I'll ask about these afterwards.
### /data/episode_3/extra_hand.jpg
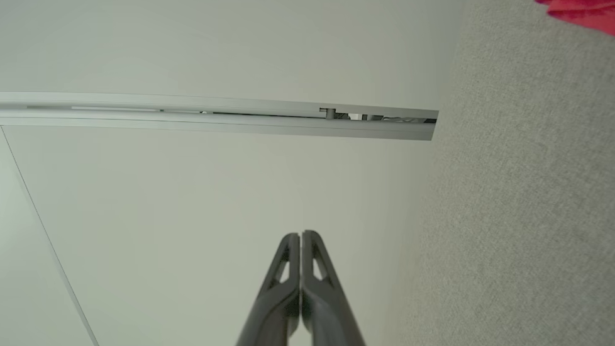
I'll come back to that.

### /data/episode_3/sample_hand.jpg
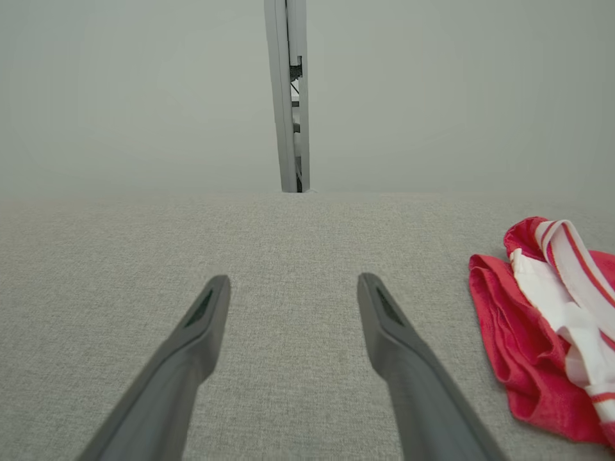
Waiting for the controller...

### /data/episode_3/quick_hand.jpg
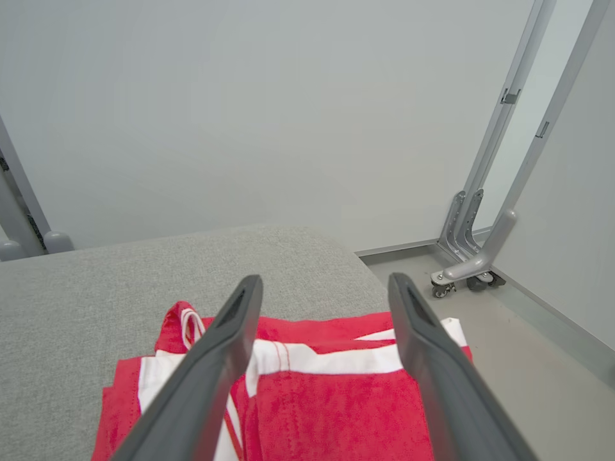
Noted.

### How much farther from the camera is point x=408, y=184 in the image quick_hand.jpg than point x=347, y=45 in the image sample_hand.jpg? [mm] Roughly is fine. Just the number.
221

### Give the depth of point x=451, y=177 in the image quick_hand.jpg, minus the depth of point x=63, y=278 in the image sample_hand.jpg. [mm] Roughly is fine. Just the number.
535

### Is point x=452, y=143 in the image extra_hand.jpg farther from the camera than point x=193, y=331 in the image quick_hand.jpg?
Yes.

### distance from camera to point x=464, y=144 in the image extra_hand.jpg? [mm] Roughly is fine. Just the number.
302

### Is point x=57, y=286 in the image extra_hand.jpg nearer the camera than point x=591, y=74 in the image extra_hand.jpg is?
No.

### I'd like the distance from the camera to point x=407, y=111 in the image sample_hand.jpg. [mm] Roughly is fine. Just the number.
597

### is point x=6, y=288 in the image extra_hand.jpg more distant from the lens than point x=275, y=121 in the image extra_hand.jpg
Yes.

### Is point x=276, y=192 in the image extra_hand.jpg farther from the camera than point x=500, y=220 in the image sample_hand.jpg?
Yes.

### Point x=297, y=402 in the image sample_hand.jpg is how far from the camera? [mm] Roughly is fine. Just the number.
170

